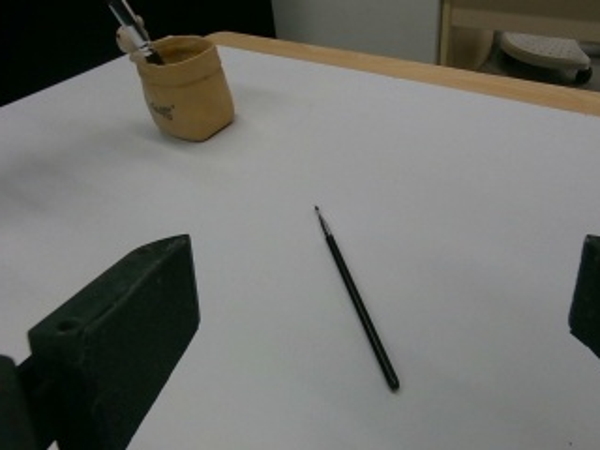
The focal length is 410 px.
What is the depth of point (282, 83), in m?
0.482
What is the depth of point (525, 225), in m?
0.279
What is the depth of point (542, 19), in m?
1.271
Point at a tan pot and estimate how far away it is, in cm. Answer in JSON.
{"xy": [184, 87], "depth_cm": 36.2}
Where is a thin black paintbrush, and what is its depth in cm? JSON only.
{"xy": [357, 299], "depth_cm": 24.1}
